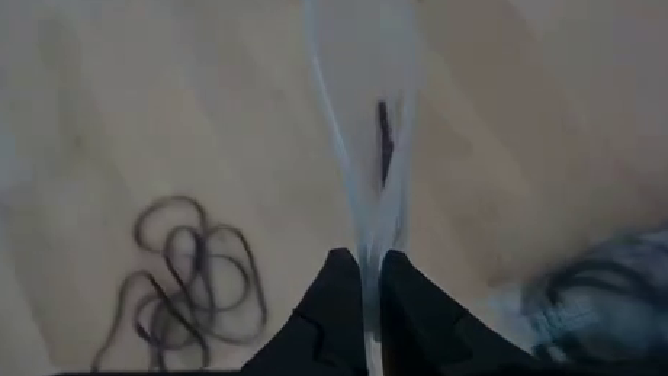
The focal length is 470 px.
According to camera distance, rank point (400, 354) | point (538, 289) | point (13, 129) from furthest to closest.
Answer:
point (13, 129) > point (538, 289) > point (400, 354)

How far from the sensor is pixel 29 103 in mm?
317

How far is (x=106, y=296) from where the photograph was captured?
288 millimetres

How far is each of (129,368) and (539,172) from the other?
25.7 centimetres

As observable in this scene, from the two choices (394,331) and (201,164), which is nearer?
(394,331)

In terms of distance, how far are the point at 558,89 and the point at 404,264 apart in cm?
18.7

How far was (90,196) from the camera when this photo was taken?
298mm

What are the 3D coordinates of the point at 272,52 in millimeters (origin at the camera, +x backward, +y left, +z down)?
(-277, 37, -80)

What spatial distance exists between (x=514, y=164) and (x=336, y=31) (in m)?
0.120

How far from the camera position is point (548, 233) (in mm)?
233

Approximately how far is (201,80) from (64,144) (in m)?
0.107

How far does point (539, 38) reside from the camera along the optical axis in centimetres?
24.3

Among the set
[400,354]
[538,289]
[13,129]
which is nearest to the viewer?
[400,354]

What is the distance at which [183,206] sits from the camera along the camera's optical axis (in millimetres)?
281

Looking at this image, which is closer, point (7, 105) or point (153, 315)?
point (153, 315)

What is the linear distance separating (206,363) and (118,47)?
0.686 feet

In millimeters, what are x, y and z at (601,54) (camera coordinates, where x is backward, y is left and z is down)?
(-235, -131, -65)

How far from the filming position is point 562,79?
23.8cm

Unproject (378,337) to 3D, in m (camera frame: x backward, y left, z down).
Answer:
(-0.085, -0.008, 0.027)

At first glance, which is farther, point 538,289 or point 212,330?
point 212,330

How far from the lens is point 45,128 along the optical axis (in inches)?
12.26

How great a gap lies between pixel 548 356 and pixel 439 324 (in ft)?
0.545

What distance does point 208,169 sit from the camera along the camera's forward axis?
0.280 meters
